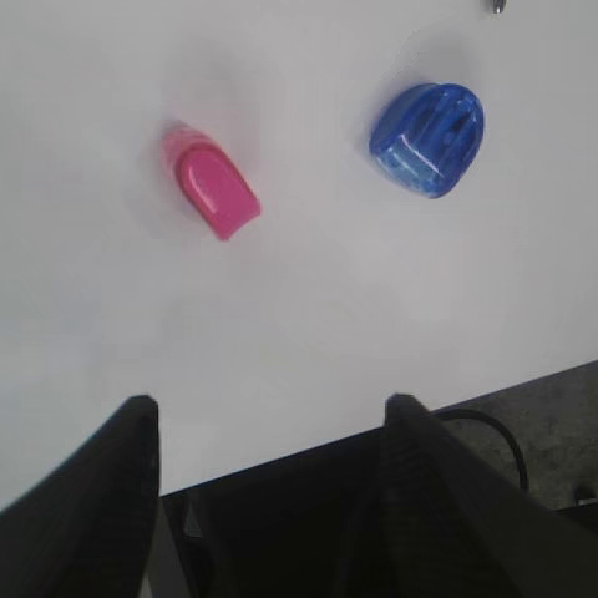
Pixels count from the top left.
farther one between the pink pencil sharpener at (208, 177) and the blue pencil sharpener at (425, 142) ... The blue pencil sharpener.
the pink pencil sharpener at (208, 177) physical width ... 0.018 meters.
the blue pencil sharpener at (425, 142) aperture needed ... 0.038 meters.
